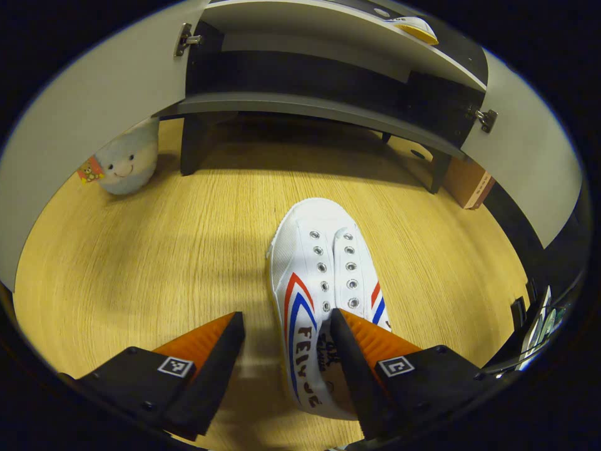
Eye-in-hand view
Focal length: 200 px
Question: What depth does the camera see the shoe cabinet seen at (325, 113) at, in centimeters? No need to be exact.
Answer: ~20 centimeters

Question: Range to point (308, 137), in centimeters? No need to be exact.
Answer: ~41 centimeters

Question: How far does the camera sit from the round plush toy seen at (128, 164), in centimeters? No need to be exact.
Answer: ~16 centimeters

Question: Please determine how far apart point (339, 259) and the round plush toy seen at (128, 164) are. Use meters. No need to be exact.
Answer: ~0.26 meters

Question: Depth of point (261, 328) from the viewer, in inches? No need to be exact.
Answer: ~6 inches

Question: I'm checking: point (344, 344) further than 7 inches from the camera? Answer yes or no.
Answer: No

